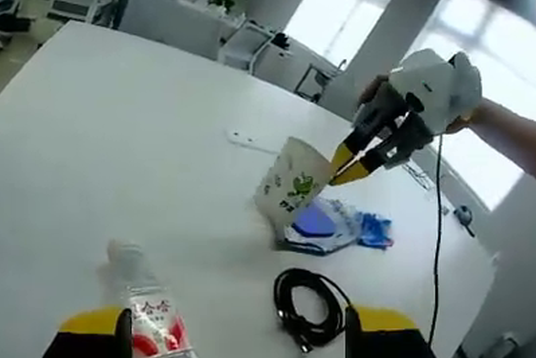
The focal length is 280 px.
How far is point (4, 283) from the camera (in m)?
0.170
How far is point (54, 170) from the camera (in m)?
0.291
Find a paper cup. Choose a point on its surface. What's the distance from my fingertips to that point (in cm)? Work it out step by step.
Where the fingertips would meet: pixel (233, 294), depth ≈ 12.4 cm
Paper cup: pixel (298, 175), depth ≈ 29.2 cm
Forward = object depth - fingertip depth = 29.2 - 12.4 = 16.8 cm
Right of the fingertips ≈ 6.5 cm
Down from the fingertips ≈ -6.0 cm
Straight-line distance = √(forward² + right² + down²) = √(16.8² + 6.5² + (-6.0)²) = 19.0 cm
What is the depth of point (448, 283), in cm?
60.1
